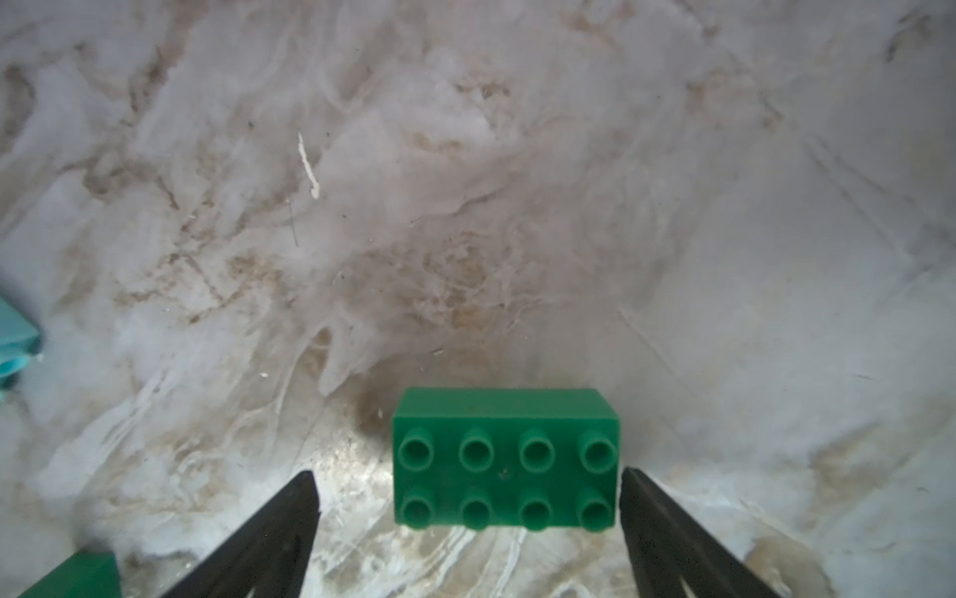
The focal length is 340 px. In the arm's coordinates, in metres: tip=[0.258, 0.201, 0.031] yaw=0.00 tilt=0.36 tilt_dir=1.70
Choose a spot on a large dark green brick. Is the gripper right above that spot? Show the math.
Large dark green brick: at (504, 461)
Spot straight below the gripper: (473, 488)
Offset right in the image ≈ 0.009 m
Offset up in the image ≈ 0.010 m
Image right, in the arm's axes = (cos(yaw), sin(yaw)) = (cos(0.00), sin(0.00)) = (1.000, 0.000)
Image up, in the arm's axes = (-sin(yaw), cos(yaw)) = (0.000, 1.000)
Move = offset right * image right + offset up * image up = 0.009 * (1.000, 0.000) + 0.010 * (0.000, 1.000) = (0.009, 0.010) m
Goal = tip + move = (0.258, 0.201) + (0.009, 0.010) = (0.267, 0.211) m
Distance to move = sqrt(0.009^2 + 0.010^2) = 0.013 m
Lined up (within 0.02 m)? 0.013 < 0.02, so yes
